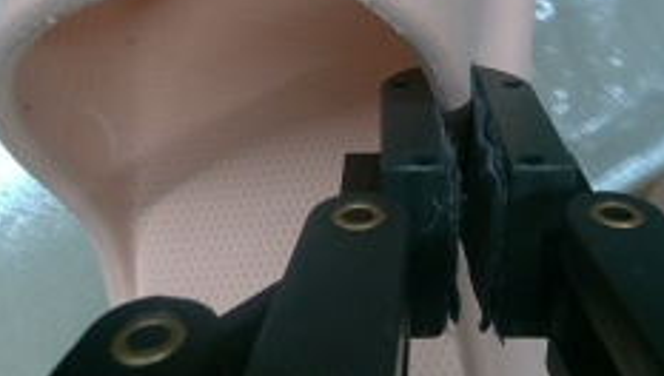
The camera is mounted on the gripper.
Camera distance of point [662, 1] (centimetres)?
About 22 centimetres.
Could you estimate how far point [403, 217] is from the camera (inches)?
About 3 inches.
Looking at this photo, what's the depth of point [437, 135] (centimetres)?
About 9 centimetres.
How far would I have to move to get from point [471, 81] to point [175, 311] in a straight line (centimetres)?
About 7 centimetres.
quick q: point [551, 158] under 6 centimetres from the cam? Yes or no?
No.
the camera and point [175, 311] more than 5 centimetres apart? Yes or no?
Yes.
